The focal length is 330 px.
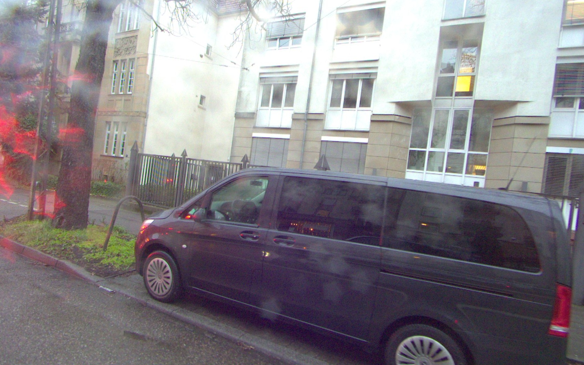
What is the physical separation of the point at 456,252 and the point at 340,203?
3.56 feet

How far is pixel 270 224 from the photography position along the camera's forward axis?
11.5 feet

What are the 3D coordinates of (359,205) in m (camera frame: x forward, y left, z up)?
(3.14, -0.64, -0.21)

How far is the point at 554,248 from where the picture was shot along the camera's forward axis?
2510 millimetres

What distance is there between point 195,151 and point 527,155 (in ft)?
67.9

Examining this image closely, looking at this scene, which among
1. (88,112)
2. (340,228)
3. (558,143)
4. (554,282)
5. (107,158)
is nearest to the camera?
(554,282)

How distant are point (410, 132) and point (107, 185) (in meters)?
15.2

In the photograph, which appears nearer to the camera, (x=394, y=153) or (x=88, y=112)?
(x=88, y=112)

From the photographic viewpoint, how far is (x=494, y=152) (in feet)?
40.9

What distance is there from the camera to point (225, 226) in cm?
380

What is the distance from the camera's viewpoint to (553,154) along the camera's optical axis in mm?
11476

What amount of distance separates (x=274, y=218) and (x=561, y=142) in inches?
481

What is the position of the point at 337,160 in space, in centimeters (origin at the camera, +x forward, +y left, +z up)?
(1472, -202, 92)

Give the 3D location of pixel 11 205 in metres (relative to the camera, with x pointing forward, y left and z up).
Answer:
(9.79, 8.59, -0.68)

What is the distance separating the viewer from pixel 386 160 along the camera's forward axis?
13.7 m

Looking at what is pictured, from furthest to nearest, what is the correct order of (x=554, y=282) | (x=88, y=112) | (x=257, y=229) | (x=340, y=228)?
(x=88, y=112) → (x=257, y=229) → (x=340, y=228) → (x=554, y=282)

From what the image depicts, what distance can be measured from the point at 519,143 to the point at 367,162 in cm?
536

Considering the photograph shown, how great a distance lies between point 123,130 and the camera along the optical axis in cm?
2142

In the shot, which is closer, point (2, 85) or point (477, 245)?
point (477, 245)

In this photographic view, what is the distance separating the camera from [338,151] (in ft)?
48.3

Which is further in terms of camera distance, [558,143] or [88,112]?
[558,143]

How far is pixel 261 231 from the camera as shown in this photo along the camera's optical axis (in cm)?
350

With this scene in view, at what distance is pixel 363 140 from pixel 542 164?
6.26m
